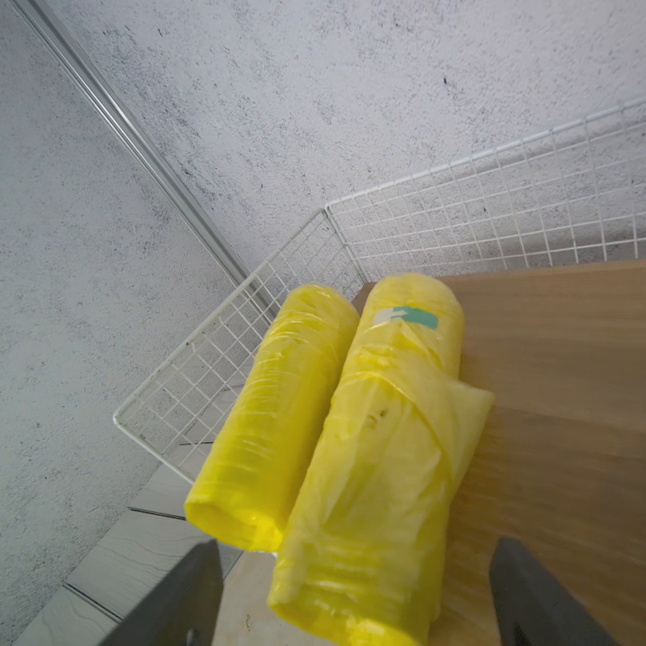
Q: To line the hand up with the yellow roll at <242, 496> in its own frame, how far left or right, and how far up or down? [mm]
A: left: 48, down: 29
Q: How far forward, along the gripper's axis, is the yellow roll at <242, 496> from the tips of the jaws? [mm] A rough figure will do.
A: 42
